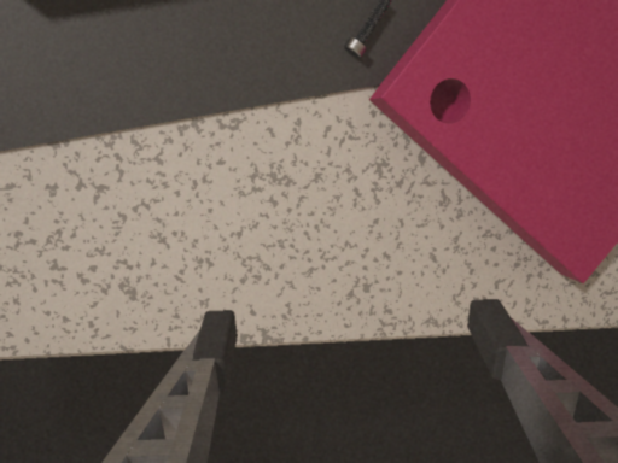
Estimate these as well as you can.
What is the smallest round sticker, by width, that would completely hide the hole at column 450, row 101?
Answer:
16mm.
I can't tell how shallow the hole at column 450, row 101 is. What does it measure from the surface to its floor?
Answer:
12mm.
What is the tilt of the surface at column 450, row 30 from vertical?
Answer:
90 deg.
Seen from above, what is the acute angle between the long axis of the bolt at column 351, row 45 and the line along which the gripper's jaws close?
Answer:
53 deg.
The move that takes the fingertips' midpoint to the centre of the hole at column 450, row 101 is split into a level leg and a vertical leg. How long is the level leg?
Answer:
77mm.
